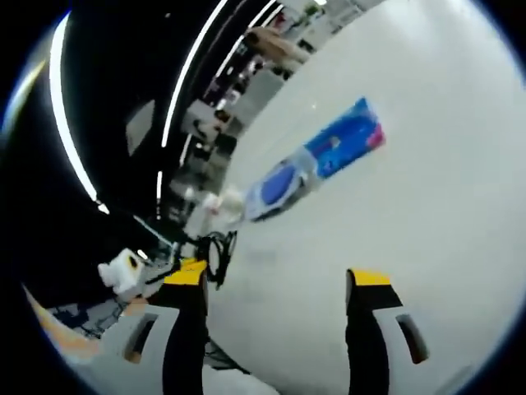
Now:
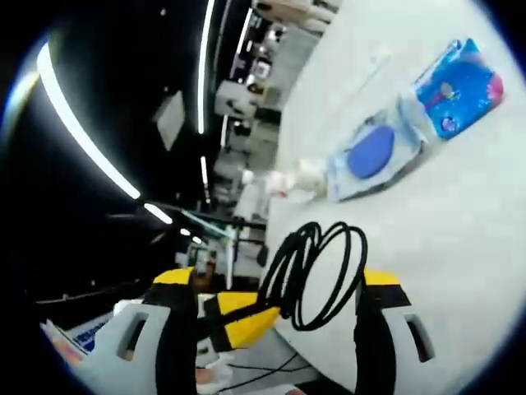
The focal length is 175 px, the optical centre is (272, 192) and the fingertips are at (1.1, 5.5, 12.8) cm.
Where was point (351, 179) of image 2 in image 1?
[261, 204]
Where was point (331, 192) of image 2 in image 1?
[247, 212]
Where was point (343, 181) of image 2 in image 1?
[256, 205]
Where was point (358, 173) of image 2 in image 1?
[266, 200]
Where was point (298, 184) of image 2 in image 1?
[224, 204]
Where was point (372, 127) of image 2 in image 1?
[283, 166]
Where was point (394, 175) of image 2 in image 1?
[285, 202]
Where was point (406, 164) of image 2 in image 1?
[292, 194]
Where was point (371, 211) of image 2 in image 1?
[270, 227]
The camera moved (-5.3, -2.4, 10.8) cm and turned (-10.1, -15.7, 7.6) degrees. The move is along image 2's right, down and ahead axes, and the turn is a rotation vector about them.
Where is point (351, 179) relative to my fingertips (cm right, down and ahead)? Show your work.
In image 1: (261, 204)
Lens distortion: too large to triangulate
Depth ≈ 28.2 cm
Right of the camera ≈ 13.8 cm
Down from the camera ≈ -2.3 cm
Offset = (right, down, depth) − fingertips = (13.8, -2.3, 28.2) − (1.1, 5.5, 12.8) = (12.7, -7.8, 15.4) cm
Between the fingers? no
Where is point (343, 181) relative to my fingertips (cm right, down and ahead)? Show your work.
In image 1: (256, 205)
Lens distortion: too large to triangulate
Depth ≈ 30.3 cm
Right of the camera ≈ 13.1 cm
Down from the camera ≈ -2.1 cm
Offset = (right, down, depth) − fingertips = (13.1, -2.1, 30.3) − (1.1, 5.5, 12.8) = (12.0, -7.6, 17.5) cm
Between the fingers? no
